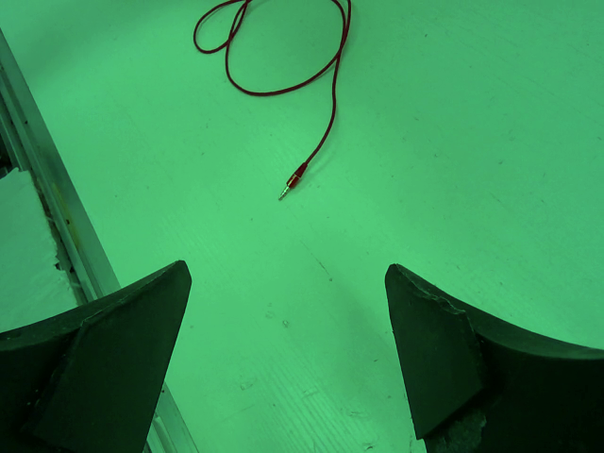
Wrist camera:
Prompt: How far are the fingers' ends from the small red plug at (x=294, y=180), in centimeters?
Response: 18.3

